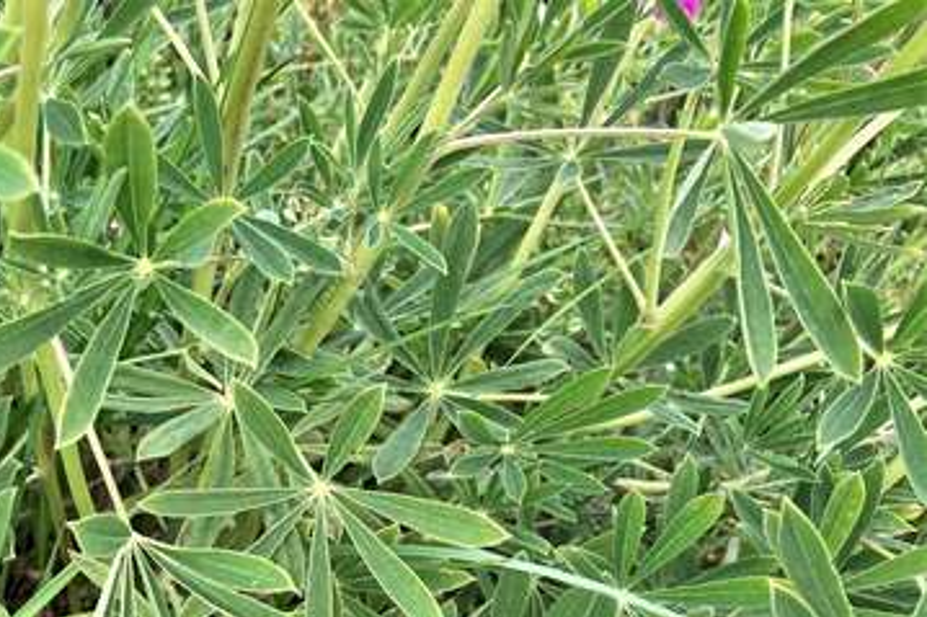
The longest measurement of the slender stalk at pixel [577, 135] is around 52 mm.
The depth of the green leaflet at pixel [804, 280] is 402 mm.
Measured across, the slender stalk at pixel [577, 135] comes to 2 mm.
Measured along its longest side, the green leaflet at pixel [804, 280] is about 46 mm.
